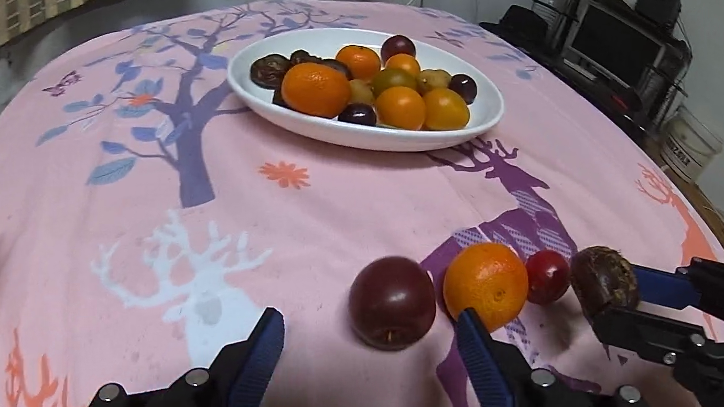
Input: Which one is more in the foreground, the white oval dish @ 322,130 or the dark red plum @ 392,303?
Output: The dark red plum
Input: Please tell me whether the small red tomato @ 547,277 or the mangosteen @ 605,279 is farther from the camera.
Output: The small red tomato
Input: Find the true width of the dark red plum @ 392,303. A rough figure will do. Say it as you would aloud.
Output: Four centimetres
